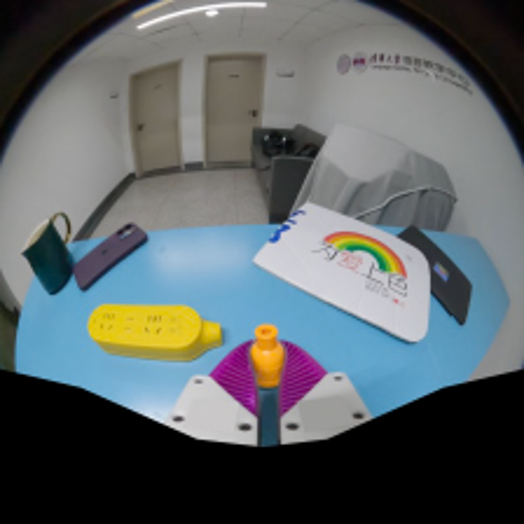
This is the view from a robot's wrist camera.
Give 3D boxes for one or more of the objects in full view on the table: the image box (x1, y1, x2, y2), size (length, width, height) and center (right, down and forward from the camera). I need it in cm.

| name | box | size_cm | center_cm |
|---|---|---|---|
| yellow power strip | [89, 304, 222, 360] | [16.8, 5.4, 3.4] | [-12.6, 8.1, 19.1] |

